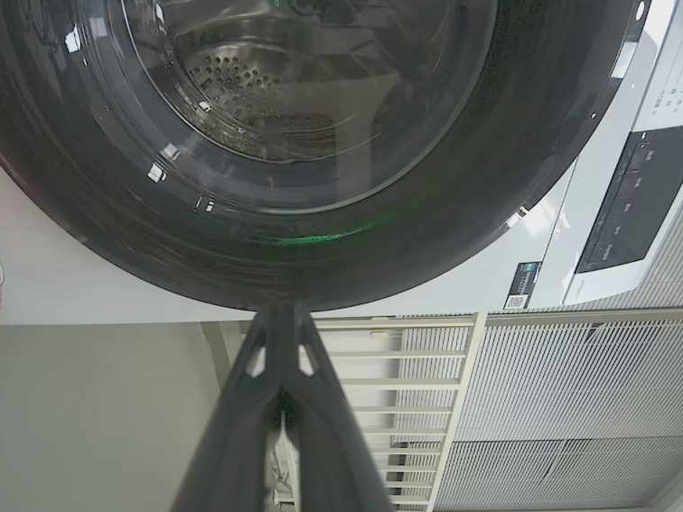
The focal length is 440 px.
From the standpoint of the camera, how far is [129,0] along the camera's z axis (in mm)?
349

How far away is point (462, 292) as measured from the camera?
0.49 m

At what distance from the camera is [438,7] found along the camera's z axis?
36.3cm

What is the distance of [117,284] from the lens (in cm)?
43.6

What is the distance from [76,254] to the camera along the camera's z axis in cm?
41.2

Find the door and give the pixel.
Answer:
[281, 110]

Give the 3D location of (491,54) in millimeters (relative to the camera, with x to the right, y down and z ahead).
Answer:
(113, -154, 358)

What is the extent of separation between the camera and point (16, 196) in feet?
1.23

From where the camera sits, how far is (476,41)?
358 millimetres

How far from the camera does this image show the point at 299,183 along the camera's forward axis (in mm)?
433
